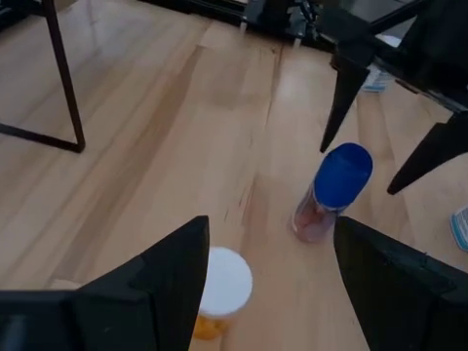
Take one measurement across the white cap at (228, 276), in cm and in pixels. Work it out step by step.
Real size: about 4.1 cm
Opposite edges: (222, 317), (233, 252)
Size in the image = sqrt((233 - 222)^2 + (317 - 252)^2) = 66 px
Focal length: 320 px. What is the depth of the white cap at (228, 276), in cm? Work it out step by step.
Depth = focal length * real size / size in the image = 320 * 4.1 / 66 = 19.9 cm
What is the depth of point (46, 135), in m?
0.33
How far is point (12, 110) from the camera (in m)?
0.34
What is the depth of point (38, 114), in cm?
34.5
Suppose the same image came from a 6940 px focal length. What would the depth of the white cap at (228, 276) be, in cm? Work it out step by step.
Depth = focal length * real size / size in the image = 6940 * 4.1 / 66 = 431.1 cm
